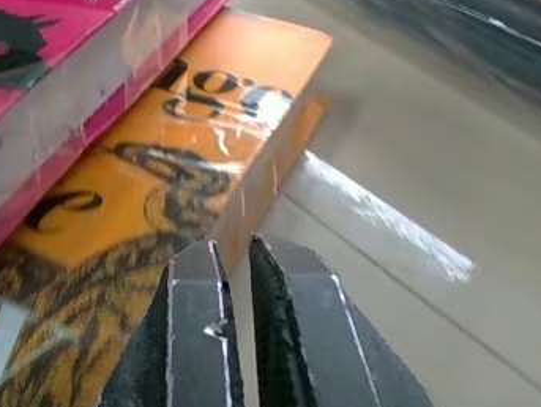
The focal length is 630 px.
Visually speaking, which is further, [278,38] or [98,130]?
[278,38]

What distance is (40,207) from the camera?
146 millimetres

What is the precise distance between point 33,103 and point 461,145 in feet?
0.49

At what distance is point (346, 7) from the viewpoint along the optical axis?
293 mm

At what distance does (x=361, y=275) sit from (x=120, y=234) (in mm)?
70

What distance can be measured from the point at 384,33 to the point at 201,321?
0.760ft

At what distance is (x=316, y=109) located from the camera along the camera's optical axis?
21.9 centimetres

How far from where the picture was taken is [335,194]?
201mm

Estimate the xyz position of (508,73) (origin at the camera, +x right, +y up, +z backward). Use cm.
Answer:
(9.0, 5.0, -25.2)

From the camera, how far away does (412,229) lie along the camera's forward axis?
193 mm

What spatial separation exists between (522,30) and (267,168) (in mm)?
122

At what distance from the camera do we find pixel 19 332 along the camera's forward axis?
0.397 feet

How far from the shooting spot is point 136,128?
0.17 meters

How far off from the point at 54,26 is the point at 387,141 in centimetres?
12.3

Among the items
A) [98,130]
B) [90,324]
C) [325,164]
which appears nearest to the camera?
[90,324]

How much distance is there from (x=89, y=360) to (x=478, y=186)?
0.14 metres

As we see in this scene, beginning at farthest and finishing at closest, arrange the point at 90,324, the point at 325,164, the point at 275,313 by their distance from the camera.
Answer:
1. the point at 325,164
2. the point at 90,324
3. the point at 275,313

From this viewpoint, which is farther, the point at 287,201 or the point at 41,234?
the point at 287,201

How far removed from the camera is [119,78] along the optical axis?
164 millimetres

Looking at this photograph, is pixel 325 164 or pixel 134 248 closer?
pixel 134 248

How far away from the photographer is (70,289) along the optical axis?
0.426 ft

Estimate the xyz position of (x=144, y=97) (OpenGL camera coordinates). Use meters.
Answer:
(-0.037, 0.031, -0.180)

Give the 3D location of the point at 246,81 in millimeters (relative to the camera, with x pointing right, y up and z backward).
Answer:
(-8, 38, -194)
